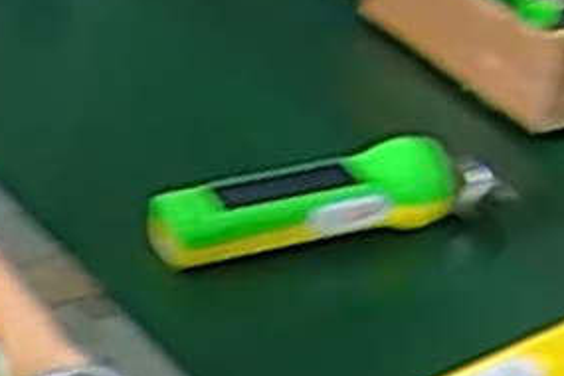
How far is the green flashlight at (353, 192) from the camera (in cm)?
84.6
